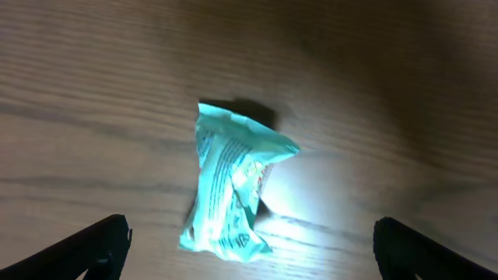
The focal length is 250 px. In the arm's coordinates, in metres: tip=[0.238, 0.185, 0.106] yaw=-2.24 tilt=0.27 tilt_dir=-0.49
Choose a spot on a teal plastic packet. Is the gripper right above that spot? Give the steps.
Teal plastic packet: pixel (241, 146)
Going straight down, the gripper lands at: (255, 169)
Offset right in the image ≈ -0.009 m
Offset up in the image ≈ 0.015 m
Image right, in the arm's axes = (cos(yaw), sin(yaw)) = (cos(-2.24), sin(-2.24)) = (-0.620, -0.784)
Image up, in the arm's axes = (-sin(yaw), cos(yaw)) = (0.784, -0.620)
Move = offset right × image right + offset up × image up = -0.009 × (-0.620, -0.784) + 0.015 × (0.784, -0.620) = (0.017, -0.002) m
New position = tip + move = (0.238, 0.185) + (0.017, -0.002) = (0.255, 0.183) m
Length of the move = √(0.017² + (-0.002)²) = 0.017 m
Lined up (within 0.02 m)? 0.017 < 0.02, so yes
